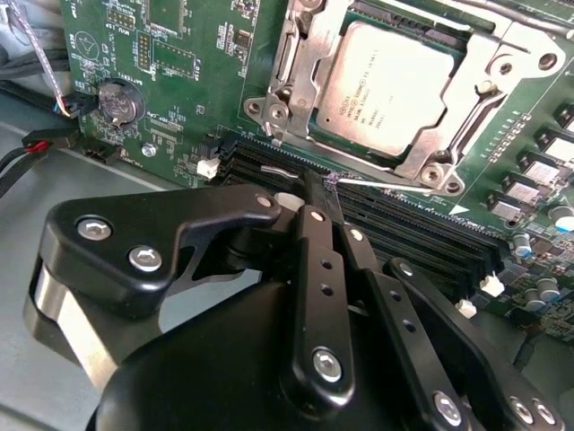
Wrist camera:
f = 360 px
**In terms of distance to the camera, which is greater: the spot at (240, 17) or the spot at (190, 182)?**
The spot at (190, 182) is more distant.

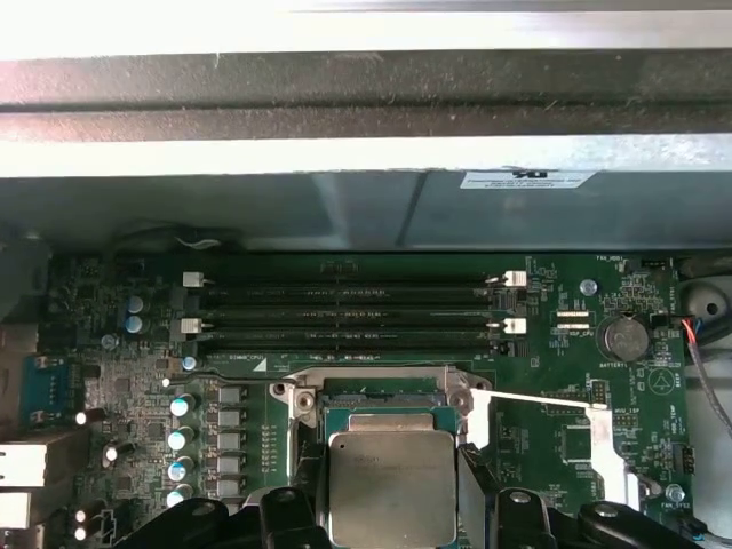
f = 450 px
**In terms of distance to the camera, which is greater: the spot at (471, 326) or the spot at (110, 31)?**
The spot at (471, 326) is more distant.

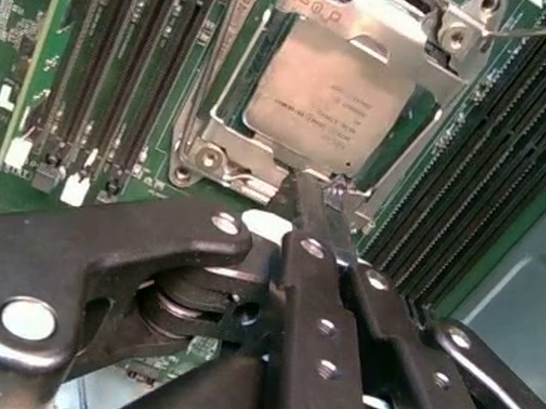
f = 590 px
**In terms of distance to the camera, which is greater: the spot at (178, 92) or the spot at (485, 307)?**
The spot at (485, 307) is more distant.

